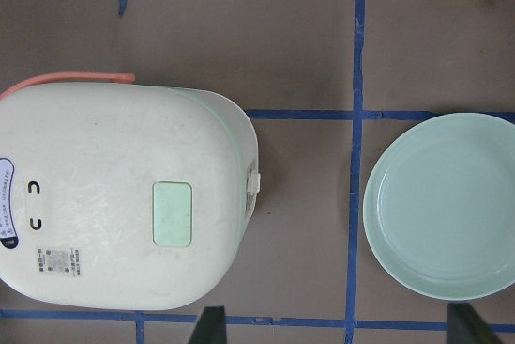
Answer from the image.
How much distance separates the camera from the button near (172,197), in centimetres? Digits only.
28.7
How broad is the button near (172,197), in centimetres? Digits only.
2.5
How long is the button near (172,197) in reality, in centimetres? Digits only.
4.4
